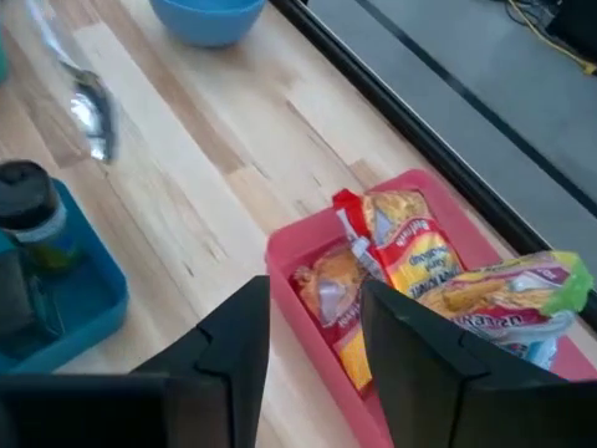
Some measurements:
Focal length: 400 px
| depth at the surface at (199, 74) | 19.0 in |
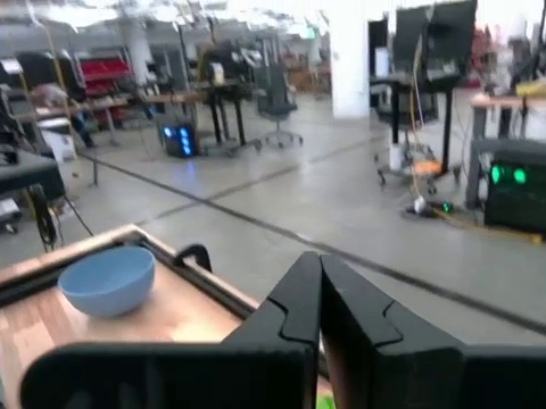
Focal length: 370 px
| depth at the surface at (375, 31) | 232.4 in |
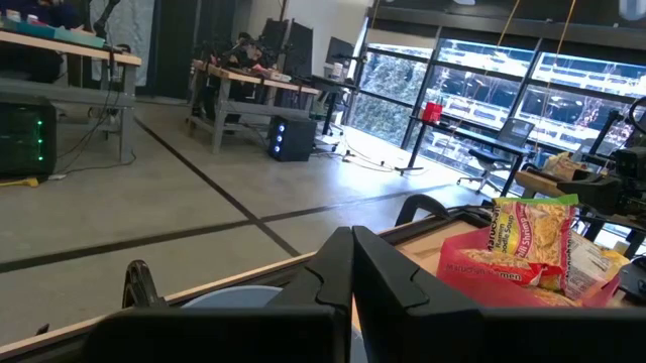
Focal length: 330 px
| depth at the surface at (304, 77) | 158.8 in |
